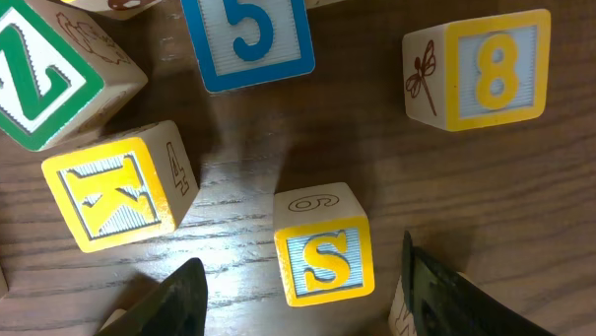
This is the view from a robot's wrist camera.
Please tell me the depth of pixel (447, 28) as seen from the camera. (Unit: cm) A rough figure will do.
Somewhere near 9 cm.

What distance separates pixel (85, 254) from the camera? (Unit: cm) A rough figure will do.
Roughly 13 cm from the viewpoint.

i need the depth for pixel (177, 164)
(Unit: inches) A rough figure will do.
4 in, roughly.

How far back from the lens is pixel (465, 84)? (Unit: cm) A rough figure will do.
Looks like 9 cm.

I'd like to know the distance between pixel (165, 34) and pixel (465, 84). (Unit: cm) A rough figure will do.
Just about 10 cm.

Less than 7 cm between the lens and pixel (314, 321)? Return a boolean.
false

